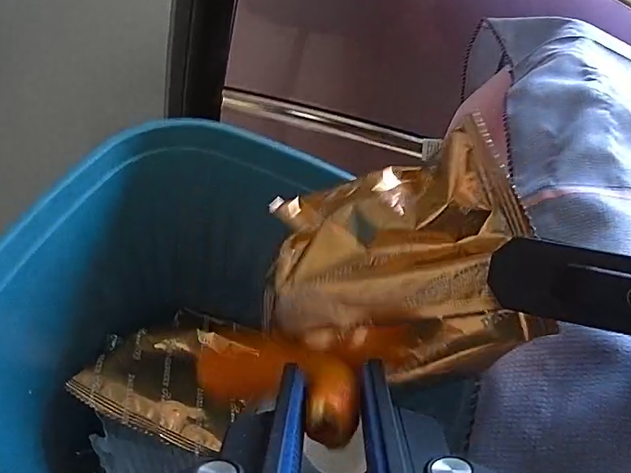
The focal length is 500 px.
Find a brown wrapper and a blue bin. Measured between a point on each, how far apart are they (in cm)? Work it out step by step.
Brown wrapper: at (394, 246), depth ≈ 13.6 cm
Blue bin: at (163, 224), depth ≈ 24.3 cm
Gap across the image ≈ 10.2 cm
Depth gap = 24.3 − 13.6 = 10.7 cm
Distance = √(gap across the image² + depth gap²) = √(10.2² + 10.7²) = 14.8 cm
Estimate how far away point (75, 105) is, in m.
0.550
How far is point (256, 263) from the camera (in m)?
0.258
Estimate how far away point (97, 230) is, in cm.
21.1
